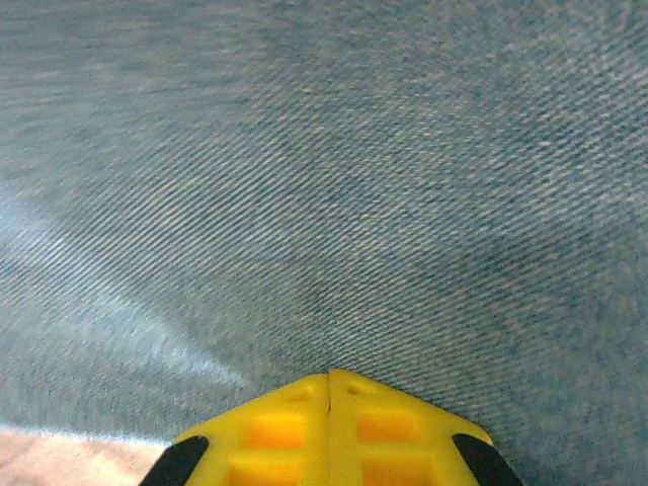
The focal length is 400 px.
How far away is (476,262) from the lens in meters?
0.074

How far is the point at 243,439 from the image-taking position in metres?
0.067

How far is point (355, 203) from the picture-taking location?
0.266 ft

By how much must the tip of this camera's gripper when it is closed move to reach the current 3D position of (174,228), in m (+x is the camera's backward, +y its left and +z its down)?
(-0.002, 0.038, -0.039)

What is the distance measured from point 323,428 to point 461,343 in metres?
0.031

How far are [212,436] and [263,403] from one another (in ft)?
0.043

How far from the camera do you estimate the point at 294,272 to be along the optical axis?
8.8cm

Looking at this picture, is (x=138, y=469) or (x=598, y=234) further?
(x=138, y=469)

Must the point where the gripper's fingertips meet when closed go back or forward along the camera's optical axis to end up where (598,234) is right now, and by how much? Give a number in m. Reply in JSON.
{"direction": "back", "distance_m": 0.026}

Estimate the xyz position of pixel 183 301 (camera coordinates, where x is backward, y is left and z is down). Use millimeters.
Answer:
(-99, 36, 14)

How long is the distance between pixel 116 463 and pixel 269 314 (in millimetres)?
105

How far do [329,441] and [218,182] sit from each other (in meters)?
0.059

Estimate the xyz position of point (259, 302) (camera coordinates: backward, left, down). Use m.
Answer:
(-0.092, 0.015, 0.014)

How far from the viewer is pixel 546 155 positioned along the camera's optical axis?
0.068 meters

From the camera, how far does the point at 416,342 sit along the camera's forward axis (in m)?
0.081

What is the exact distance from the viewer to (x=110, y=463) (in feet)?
0.478

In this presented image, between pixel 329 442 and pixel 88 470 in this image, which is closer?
pixel 329 442

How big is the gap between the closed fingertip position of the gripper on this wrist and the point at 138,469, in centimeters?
9.7

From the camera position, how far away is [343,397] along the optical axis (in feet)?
0.251

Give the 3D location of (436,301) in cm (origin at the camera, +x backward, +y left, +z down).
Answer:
(-7.8, -2.2, 1.1)

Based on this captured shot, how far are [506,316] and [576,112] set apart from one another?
0.037m

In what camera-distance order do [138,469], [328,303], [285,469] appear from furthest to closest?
[138,469]
[328,303]
[285,469]

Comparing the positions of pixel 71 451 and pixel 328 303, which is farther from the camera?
pixel 71 451

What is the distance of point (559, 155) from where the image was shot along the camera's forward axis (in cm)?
6.7

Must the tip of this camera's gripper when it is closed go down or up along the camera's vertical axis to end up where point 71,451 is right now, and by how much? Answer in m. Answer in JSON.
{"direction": "down", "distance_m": 0.044}

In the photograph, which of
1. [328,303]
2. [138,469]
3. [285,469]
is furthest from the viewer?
[138,469]

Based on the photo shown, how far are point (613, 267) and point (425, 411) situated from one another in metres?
0.041
